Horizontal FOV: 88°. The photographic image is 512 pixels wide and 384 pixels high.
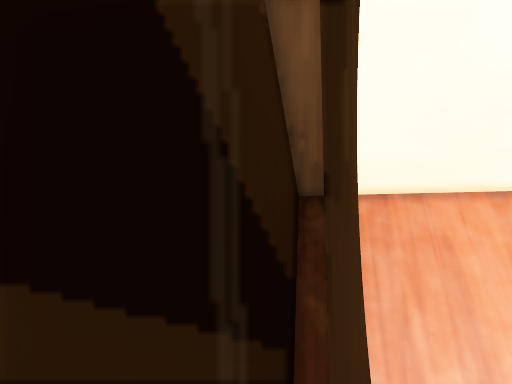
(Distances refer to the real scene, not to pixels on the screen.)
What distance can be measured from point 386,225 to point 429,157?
0.161 m

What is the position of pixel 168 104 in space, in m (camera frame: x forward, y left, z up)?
(0.103, 0.034, 0.034)

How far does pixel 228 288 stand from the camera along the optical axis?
162 millimetres

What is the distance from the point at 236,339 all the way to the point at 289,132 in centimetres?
36.6

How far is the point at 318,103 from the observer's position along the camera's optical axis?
16.13 inches

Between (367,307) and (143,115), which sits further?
(367,307)

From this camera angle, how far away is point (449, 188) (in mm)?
560

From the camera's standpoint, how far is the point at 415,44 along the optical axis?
1.052 ft

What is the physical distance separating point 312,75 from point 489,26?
19.8cm

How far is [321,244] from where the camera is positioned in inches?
22.61

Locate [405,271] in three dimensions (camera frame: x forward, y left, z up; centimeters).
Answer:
(51.0, -28.8, -15.3)

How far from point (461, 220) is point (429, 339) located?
0.245 metres

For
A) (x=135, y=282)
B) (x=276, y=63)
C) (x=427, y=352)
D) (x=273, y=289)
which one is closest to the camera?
(x=135, y=282)

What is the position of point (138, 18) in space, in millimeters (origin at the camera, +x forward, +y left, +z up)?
(88, 39, 57)

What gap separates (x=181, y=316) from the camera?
0.109m

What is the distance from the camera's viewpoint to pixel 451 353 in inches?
16.98

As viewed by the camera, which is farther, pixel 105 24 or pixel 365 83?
pixel 365 83

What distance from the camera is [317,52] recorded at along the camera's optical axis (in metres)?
0.342

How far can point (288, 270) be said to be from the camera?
1.412ft

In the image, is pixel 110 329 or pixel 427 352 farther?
pixel 427 352

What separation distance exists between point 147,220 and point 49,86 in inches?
1.81

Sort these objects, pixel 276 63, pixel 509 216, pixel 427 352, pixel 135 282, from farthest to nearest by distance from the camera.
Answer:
pixel 509 216 > pixel 427 352 > pixel 276 63 > pixel 135 282

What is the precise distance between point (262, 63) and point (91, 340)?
276 mm
